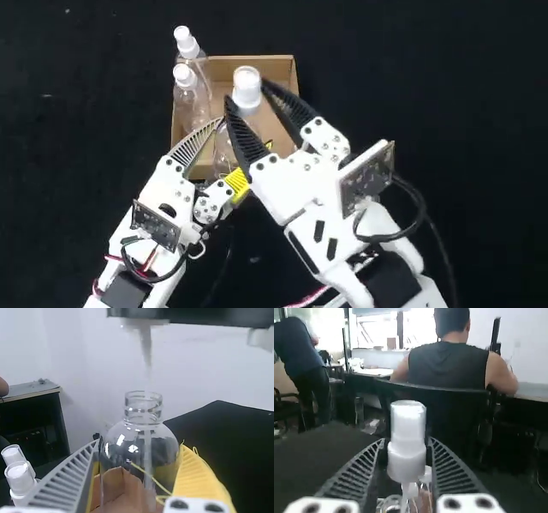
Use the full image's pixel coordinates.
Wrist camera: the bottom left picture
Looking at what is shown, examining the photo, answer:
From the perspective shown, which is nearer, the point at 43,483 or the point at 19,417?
the point at 43,483

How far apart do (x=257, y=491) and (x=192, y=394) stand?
49.9 cm

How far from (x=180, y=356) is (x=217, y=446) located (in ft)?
1.35

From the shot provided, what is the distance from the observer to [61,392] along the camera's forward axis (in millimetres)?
1541

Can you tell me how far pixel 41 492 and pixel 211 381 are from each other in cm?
74.2

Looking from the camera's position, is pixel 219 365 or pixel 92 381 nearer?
pixel 219 365

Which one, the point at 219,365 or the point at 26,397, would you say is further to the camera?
the point at 26,397

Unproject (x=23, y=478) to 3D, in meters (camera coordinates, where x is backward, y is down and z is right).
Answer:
(-0.163, 0.052, -0.087)

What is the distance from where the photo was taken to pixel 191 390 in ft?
2.71

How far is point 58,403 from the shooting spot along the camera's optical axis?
57.11 inches

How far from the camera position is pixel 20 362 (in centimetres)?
144.6

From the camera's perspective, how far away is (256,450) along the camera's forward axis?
0.49m

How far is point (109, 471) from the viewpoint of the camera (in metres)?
0.11

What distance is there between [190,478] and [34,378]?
5.270 ft

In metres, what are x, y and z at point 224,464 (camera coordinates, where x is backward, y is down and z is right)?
(-0.464, 0.113, 0.185)

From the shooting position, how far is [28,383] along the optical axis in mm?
1495

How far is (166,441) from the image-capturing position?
110 mm
